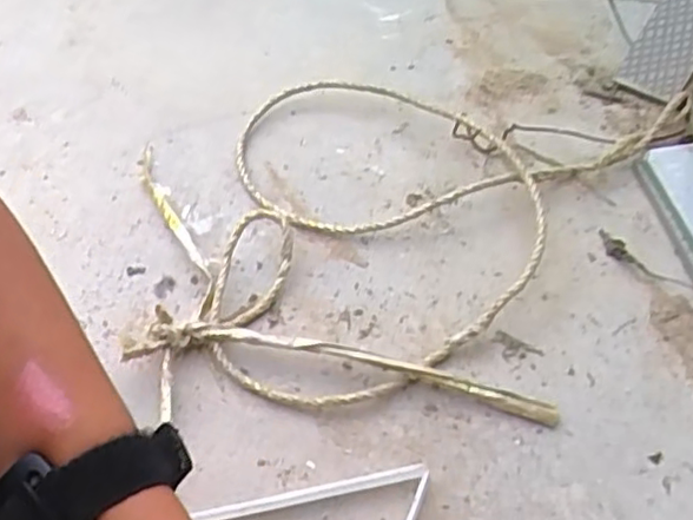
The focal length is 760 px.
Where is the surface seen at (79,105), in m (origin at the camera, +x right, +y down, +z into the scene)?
(-0.238, -0.138, 0.672)

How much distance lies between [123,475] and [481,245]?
1.209ft

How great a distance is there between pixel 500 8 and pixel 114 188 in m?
0.42

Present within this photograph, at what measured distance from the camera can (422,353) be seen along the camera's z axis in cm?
51.0

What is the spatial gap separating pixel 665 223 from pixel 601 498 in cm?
22.2

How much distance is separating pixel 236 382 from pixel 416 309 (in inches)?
5.30

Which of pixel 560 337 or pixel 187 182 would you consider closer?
pixel 560 337

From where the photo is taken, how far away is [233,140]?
63.3 cm

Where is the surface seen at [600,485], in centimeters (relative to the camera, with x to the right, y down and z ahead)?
(15.2, 13.5, 45.7)

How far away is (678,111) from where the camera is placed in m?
0.64

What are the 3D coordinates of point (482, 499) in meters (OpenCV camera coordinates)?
(0.081, 0.142, 0.452)

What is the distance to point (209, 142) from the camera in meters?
0.64

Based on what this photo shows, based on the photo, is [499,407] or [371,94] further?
[371,94]

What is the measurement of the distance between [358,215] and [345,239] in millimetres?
25

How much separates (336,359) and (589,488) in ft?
0.57

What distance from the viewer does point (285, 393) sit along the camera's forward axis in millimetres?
494

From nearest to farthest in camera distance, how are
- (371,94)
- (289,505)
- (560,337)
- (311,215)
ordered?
(289,505)
(560,337)
(311,215)
(371,94)

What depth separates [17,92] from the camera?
68.4 centimetres

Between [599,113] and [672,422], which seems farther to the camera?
[599,113]

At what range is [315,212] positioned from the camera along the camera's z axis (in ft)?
1.92

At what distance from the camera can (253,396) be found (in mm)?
494

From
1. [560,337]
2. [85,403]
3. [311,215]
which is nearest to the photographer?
[85,403]

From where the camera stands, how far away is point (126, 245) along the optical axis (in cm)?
57.1
